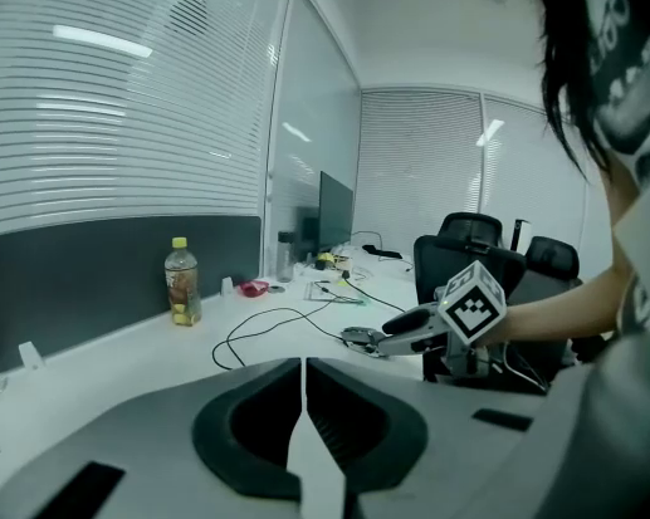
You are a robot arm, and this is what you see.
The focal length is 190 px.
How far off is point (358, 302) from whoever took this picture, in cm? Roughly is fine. 63 cm
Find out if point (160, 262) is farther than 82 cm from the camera Nope
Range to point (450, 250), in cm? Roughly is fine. 79 cm
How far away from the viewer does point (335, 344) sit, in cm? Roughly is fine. 40 cm
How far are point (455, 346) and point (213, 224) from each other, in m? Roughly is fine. 0.60 m
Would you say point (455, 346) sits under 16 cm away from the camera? Nope
